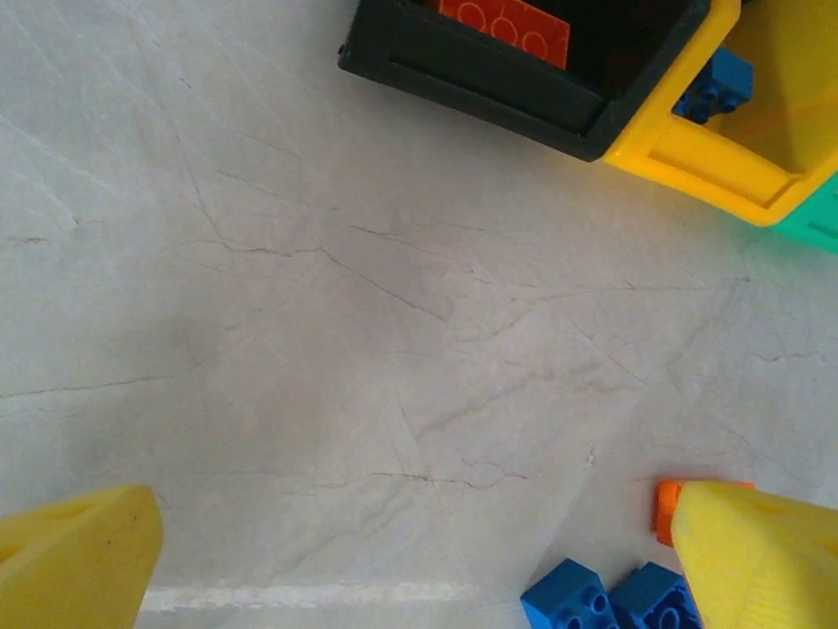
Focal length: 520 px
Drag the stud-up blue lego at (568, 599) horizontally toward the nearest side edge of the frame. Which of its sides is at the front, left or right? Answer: right
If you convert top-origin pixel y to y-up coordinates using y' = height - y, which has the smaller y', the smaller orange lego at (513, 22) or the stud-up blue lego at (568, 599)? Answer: the stud-up blue lego
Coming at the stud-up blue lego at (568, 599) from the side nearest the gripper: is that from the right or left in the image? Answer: left
